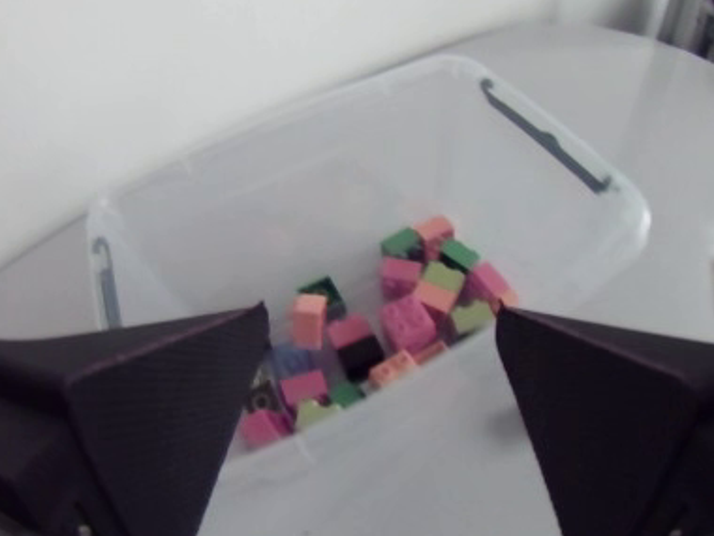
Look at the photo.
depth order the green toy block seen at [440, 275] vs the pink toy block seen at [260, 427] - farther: the green toy block
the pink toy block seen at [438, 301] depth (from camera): 0.327 m
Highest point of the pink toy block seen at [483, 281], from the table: 0.036 m
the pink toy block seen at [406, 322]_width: 0.034 m
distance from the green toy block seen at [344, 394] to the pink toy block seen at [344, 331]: 0.050 m
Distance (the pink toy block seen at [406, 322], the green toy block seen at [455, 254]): 0.081 m
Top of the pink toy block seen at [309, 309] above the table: 0.055 m
